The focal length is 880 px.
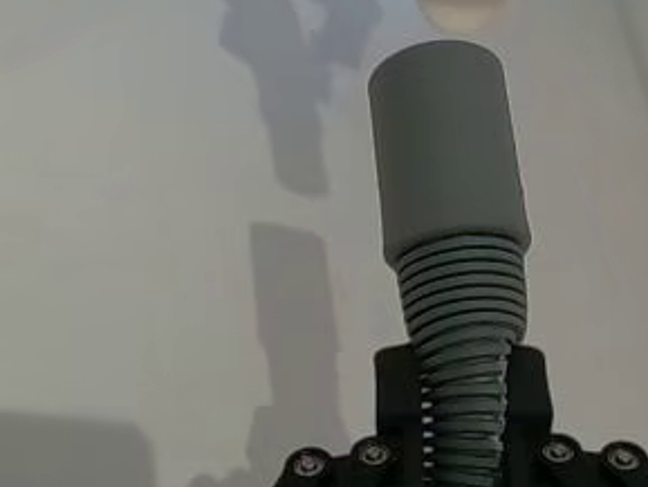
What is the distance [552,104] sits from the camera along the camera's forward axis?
22.06 inches

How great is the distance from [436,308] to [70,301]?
0.375 feet

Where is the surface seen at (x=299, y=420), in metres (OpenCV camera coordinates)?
(-0.007, 0.054, 0.268)

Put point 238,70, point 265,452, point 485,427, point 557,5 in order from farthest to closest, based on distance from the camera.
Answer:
point 557,5 > point 238,70 > point 265,452 > point 485,427

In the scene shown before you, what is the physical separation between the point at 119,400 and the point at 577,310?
11.38 inches

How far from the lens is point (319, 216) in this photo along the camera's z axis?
32.1 cm

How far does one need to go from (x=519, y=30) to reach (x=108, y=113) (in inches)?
15.07

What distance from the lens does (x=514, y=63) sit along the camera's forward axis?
55.6 cm

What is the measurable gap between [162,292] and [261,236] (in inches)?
1.88

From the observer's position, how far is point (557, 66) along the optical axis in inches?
23.62

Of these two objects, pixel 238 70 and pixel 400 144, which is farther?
pixel 238 70

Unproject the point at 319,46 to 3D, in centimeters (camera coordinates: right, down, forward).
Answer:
(-0.1, -8.3, 37.4)

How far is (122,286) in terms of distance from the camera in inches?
9.90

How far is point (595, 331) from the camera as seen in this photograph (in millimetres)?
453

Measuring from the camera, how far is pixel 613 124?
0.610 metres

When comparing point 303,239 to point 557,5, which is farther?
point 557,5

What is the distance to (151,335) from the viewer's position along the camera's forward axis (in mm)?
249

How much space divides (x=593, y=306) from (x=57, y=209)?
1.018 ft

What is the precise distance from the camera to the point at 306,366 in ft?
0.923

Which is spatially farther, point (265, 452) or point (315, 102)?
point (315, 102)

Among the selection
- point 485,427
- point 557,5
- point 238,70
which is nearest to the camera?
point 485,427

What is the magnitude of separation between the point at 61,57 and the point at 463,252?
16.6cm

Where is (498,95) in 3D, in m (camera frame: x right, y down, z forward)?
(0.036, -0.030, 0.178)
